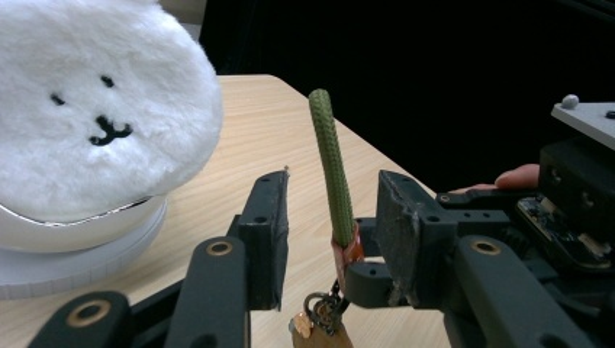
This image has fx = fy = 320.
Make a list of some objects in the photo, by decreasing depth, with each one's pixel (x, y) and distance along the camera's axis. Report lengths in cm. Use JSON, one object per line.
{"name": "white round stand", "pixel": [22, 274], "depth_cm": 19.3}
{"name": "white plush toy", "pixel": [106, 105], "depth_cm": 18.1}

